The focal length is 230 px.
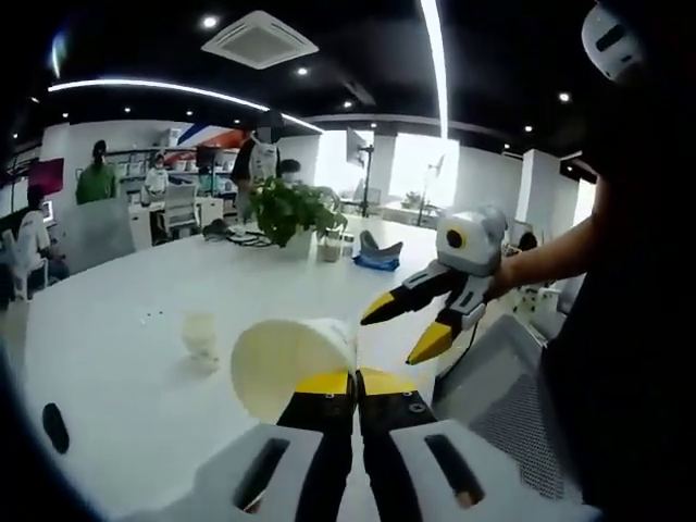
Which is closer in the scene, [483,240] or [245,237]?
[483,240]

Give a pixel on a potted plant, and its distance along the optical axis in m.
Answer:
[285,211], 0.743 m

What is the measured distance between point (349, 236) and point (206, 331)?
2.318ft

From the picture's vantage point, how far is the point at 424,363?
0.400 metres

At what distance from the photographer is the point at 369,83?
129.81 inches

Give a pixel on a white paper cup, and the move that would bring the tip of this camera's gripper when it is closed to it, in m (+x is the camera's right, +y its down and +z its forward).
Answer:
[285, 363], offset (-0.031, 0.001, -0.021)

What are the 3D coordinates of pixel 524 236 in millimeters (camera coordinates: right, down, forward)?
(2182, -302, 2315)

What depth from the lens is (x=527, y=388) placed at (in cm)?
20.3

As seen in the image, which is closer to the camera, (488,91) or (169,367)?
(169,367)

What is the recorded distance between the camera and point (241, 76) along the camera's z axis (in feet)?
8.888

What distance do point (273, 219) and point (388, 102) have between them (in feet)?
15.697

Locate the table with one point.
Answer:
(120,305)

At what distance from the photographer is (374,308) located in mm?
265

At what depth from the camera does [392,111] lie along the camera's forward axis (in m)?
4.450

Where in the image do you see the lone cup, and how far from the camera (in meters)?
(199,334), 0.273 meters

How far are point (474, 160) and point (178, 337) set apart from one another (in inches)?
238.51

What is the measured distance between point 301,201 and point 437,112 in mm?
4952

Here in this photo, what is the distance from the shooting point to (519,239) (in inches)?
93.60

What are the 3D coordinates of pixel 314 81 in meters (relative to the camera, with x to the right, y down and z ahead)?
(-0.699, -3.299, 3.248)

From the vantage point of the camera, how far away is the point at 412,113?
4.287 meters

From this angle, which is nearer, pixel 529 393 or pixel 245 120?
pixel 529 393
